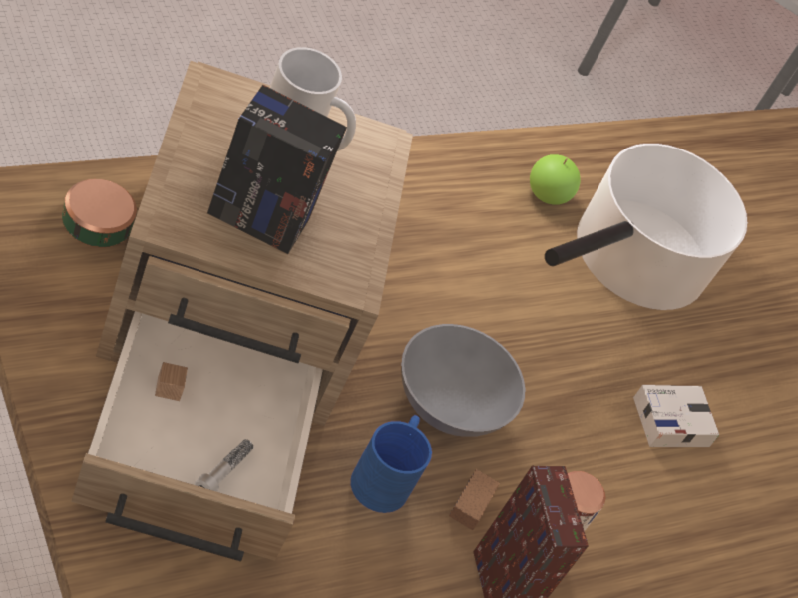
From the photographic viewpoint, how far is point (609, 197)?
2074 mm

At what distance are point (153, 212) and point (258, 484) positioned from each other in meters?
0.32

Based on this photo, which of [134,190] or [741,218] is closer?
[134,190]

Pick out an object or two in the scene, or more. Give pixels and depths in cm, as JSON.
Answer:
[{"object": "cube", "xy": [171, 381], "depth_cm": 175.4}]

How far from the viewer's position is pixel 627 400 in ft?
6.61

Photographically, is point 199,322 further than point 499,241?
No

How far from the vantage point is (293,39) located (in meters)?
3.36

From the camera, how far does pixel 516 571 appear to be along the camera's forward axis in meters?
1.69

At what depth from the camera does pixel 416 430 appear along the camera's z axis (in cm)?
177.3

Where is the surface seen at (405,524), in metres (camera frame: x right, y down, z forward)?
(0.007, 0.254, 1.791)

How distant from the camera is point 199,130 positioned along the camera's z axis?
177.5 centimetres

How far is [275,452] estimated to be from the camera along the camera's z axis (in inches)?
69.79

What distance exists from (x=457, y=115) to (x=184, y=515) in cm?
186.1

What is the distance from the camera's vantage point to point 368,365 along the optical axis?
1.92m

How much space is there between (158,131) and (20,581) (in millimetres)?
1011

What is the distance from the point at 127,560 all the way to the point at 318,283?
351 millimetres

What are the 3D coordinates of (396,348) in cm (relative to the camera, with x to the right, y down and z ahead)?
(-0.3, 6.0, 194.8)

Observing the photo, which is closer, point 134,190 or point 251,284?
point 251,284
